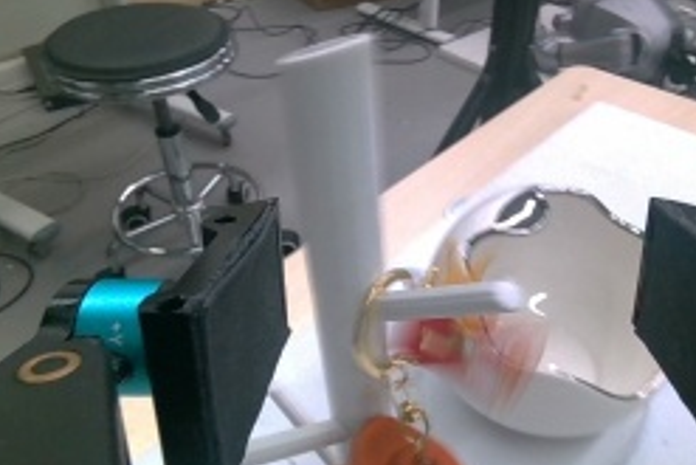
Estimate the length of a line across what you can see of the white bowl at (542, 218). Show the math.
Real size ≈ 12.5 cm
Edge pixels: (526, 190), (566, 435)
Size in pixels = √((566 - 526)² + (435 - 190)²) = 248 px
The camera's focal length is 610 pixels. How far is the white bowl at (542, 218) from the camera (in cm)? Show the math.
Depth = focal length × real size / size in pixels = 610 × 12.5 / 248 = 30.7 cm
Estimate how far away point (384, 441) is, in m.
0.188
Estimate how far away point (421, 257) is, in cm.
48.3
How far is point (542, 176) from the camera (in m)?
0.546
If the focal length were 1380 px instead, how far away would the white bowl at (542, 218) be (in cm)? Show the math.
Depth = focal length × real size / size in pixels = 1380 × 12.5 / 248 = 69.6 cm
